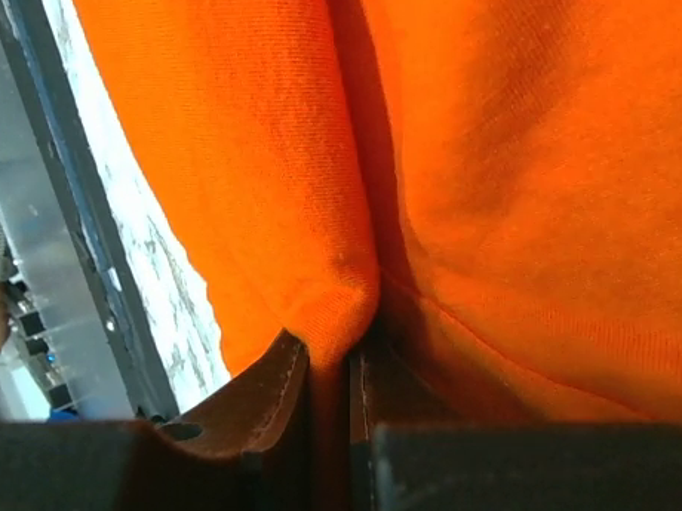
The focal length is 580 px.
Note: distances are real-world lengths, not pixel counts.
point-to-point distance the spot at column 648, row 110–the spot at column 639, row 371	1.5 in
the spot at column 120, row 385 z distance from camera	18.8 in
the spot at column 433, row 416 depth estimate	3.2 in
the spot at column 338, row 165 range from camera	4.5 in
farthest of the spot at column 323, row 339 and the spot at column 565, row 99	the spot at column 323, row 339
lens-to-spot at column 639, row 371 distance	3.2 in
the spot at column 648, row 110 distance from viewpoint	2.8 in
